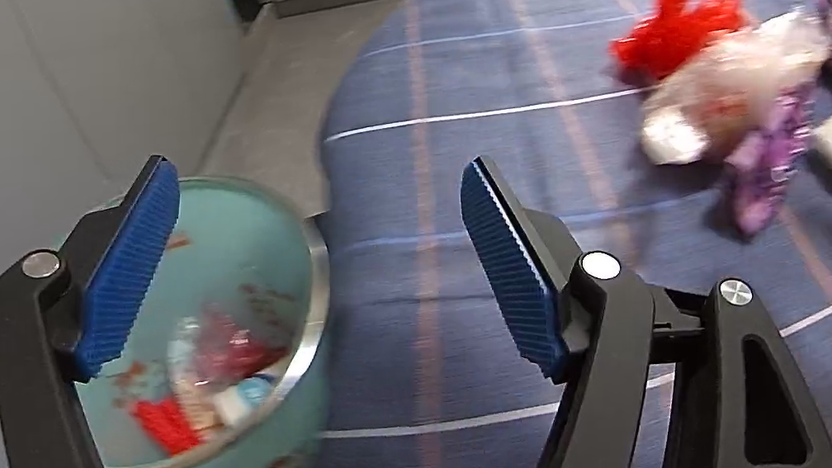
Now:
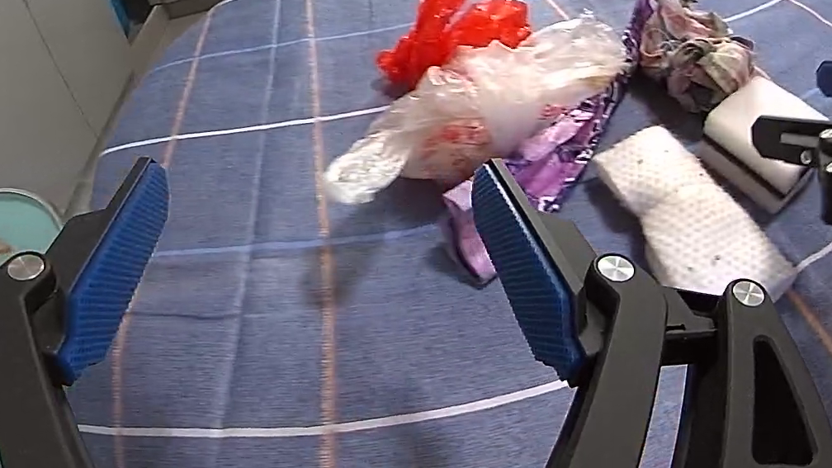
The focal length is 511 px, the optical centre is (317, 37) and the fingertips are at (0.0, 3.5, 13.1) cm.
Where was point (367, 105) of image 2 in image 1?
[607, 89]
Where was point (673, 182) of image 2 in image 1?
out of view
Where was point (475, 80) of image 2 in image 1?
[737, 60]
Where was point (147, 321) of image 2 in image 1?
[457, 305]
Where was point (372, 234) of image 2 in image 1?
[650, 203]
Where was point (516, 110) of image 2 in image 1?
[766, 88]
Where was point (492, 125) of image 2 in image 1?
[750, 100]
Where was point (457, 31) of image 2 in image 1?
[695, 20]
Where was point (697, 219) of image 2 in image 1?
out of view
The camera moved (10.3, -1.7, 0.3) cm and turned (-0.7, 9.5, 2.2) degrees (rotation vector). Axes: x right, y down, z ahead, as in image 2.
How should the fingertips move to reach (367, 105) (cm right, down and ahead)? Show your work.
In image 1: (607, 89)
Lens distortion: too large to triangulate
Estimated depth ≈ 30.4 cm
Right of the camera = (x - centre x) * depth / focal length = (367 - 317) * 30.4 / 511 = 3.0 cm
Down from the camera = (y - centre y) * depth / focal length = (105 - 37) * 30.4 / 511 = 4.0 cm
Offset = (right, down, depth) - fingertips = (3.0, 4.0, 30.4) - (0.0, 3.5, 13.1) = (3.0, 0.5, 17.3) cm
Would the fingertips close on that exact spot? no
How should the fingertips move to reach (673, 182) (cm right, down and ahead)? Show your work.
In image 1: out of view, so can't triangulate
Estimated depth ≈ 16.7 cm
Right of the camera ≈ 14.7 cm
Down from the camera ≈ 6.0 cm
Offset = (right, down, depth) - fingertips = (14.7, 6.0, 16.7) - (0.0, 3.5, 13.1) = (14.7, 2.5, 3.6) cm
Would the fingertips close on that exact spot? no
